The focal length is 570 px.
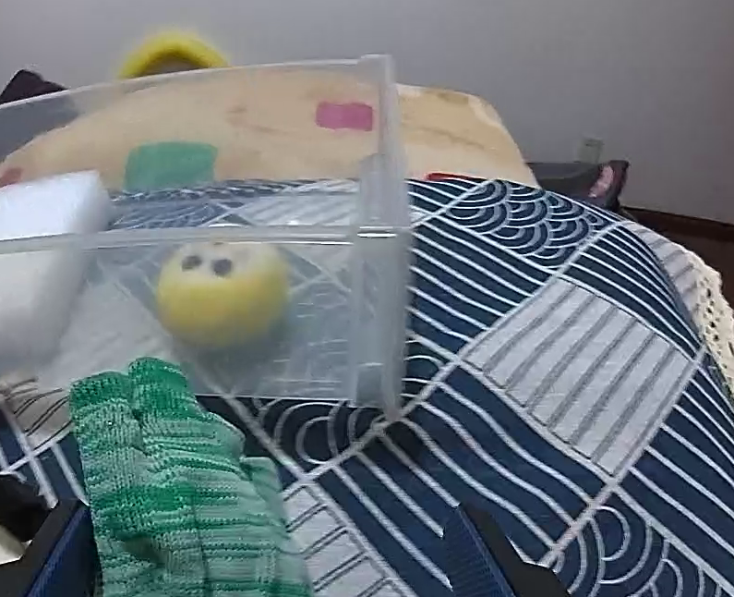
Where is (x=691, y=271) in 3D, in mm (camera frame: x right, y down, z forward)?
(191, -21, 297)

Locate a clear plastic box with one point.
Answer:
[381, 173]

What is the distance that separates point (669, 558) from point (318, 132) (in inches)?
9.88

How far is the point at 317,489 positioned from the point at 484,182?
20.9 cm

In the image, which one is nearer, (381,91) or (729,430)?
(729,430)

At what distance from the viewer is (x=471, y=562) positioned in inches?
3.84

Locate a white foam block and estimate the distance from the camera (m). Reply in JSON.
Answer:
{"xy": [8, 264], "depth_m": 0.153}

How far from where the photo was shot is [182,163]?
0.993ft

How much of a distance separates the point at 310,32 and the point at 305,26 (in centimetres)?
2.4

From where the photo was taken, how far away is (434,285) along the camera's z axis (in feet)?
0.811

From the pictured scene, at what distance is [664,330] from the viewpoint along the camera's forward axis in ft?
0.729

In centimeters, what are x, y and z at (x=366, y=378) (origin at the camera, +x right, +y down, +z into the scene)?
(0.0, 2.6, 18.6)

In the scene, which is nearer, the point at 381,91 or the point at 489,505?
the point at 489,505

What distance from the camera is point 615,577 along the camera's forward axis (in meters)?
0.149

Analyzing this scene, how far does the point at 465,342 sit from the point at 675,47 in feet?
6.137

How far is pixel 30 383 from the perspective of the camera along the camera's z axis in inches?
7.72

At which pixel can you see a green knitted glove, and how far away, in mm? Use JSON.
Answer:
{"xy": [201, 589], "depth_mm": 100}

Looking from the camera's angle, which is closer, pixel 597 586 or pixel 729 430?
pixel 597 586

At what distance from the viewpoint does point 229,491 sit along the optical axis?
4.52 inches

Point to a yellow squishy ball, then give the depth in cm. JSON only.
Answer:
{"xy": [224, 293], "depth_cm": 16.2}

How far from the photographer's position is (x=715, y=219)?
194.7 centimetres
